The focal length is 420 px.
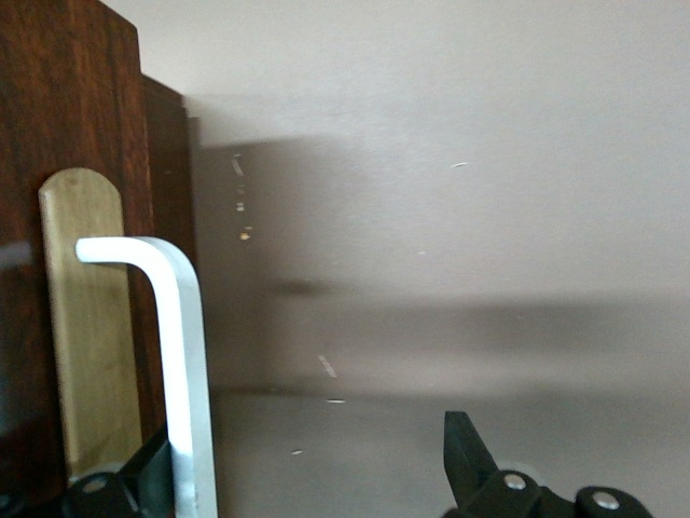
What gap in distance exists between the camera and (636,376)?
0.771 ft

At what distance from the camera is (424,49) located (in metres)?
0.239

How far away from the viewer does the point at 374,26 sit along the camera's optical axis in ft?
0.800

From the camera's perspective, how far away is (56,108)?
13.5cm

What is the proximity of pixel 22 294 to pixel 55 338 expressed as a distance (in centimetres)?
1.7

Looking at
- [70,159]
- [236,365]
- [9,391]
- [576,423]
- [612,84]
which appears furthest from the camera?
[236,365]

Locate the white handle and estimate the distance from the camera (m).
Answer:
[178, 356], 0.120 m

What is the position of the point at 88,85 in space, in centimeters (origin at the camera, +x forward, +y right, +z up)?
(14.7, -9.2, 6.3)

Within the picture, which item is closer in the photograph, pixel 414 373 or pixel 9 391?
pixel 9 391

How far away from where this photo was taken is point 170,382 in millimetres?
122

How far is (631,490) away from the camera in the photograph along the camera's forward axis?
24.2cm

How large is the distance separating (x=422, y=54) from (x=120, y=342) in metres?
0.214

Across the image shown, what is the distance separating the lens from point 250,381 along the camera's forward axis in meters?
0.286

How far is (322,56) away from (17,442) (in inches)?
9.25

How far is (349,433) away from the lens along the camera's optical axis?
0.275m

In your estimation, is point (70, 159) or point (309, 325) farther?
point (309, 325)

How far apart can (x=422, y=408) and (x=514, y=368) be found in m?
0.062

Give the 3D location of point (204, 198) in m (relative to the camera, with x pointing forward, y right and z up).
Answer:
(0.278, -0.096, 0.044)
